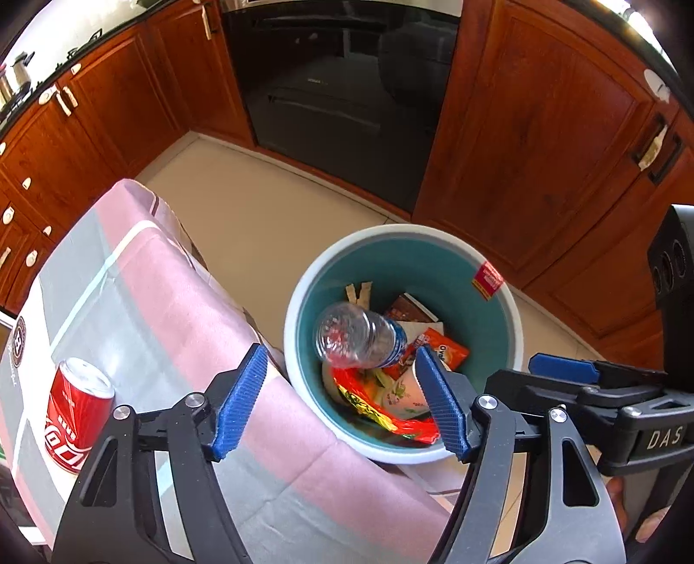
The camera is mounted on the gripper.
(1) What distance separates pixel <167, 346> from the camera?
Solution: roughly 6.7 inches
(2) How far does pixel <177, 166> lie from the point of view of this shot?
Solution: roughly 38.9 inches
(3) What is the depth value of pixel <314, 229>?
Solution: roughly 31.7 inches
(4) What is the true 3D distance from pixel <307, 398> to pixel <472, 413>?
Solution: roughly 5.9 inches
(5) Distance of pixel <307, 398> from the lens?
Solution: roughly 7.7 inches
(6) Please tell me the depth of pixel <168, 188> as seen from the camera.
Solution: roughly 36.6 inches
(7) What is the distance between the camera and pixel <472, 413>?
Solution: roughly 2.8 inches
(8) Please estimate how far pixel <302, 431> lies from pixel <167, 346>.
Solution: roughly 4.7 inches
